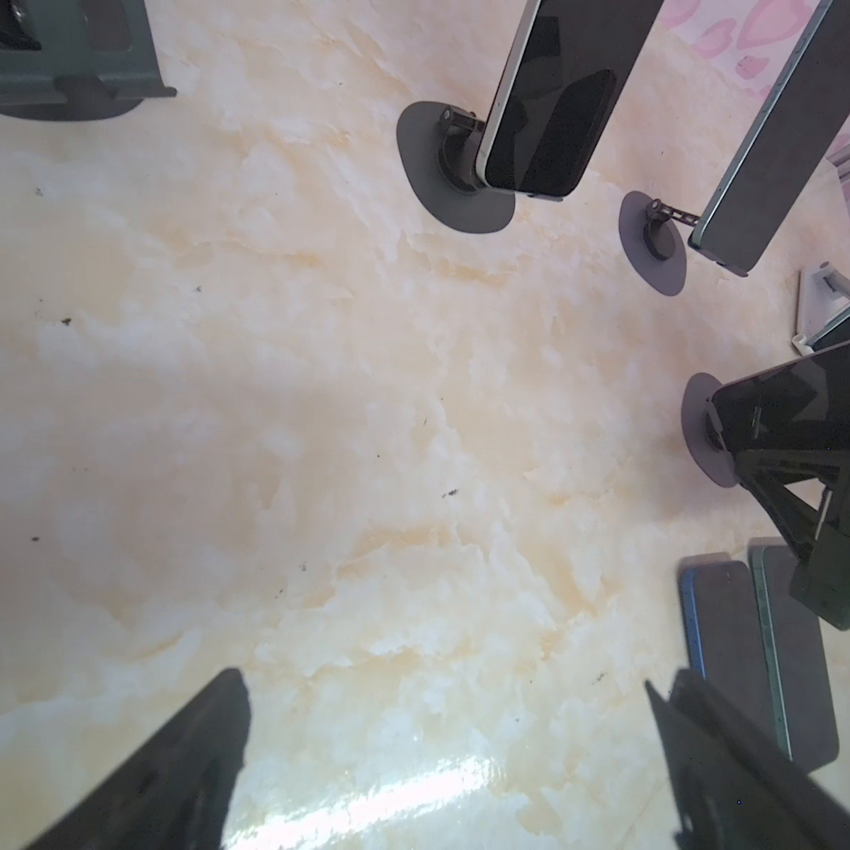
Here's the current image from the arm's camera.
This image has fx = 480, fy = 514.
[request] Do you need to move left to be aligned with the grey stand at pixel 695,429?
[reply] no
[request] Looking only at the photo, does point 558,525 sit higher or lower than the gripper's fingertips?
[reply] Point 558,525 is higher in the photo.
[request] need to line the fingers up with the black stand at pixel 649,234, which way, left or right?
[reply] Right, no doubt.
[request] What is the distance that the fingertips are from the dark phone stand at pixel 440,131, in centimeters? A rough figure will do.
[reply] Roughly 30 centimeters.
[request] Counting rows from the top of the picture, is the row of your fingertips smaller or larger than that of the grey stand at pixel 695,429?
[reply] The row number is larger for the fingertips.
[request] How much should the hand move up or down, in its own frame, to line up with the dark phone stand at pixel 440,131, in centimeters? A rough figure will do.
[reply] It's 11 centimeters up.
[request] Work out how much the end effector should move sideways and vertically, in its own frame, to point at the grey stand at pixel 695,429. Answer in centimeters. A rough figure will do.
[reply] Shift 19 centimeters right and 8 centimeters down.
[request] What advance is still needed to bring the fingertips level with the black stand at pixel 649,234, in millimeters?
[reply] About 344 millimeters, forward only.
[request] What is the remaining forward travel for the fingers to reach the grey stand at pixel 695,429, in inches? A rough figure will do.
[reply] Around 10 inches forward.
